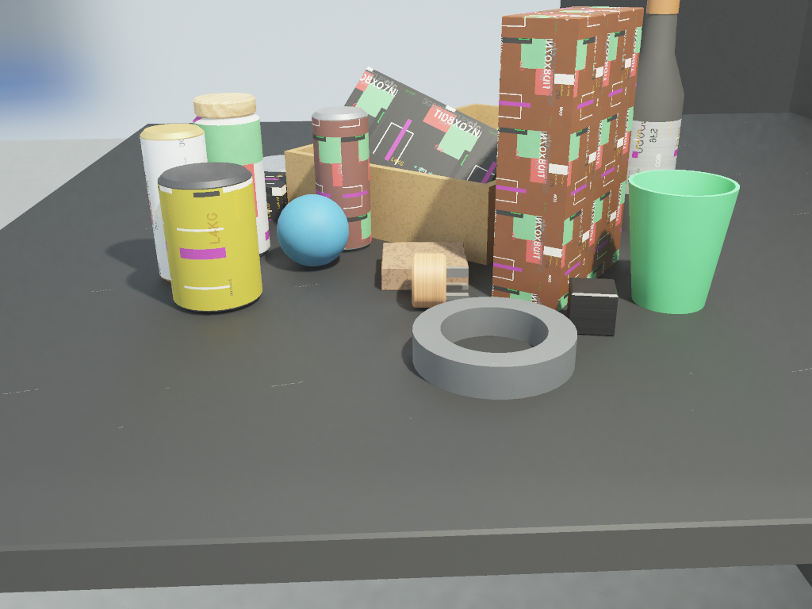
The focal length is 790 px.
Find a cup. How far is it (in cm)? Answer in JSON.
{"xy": [676, 236], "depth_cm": 60.4}
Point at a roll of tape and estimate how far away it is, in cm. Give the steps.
Position in the image: (494, 368)
Endpoints: (412, 348), (576, 348)
Size in pixels = 576 - 412 = 164 px
Real size ≈ 11.0 cm
Distance from the camera = focal length * real size / size in pixels = 790 * 11.0 / 164 = 53.0 cm
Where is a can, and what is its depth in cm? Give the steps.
Position in the image: (211, 236)
Endpoints: (202, 163), (221, 312)
Size in pixels = sqrt((221 - 202)^2 + (312 - 163)^2) = 150 px
Real size ≈ 12.2 cm
Distance from the camera = focal length * real size / size in pixels = 790 * 12.2 / 150 = 64.3 cm
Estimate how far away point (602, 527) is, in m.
0.400
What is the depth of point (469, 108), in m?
1.113
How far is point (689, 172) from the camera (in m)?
0.656
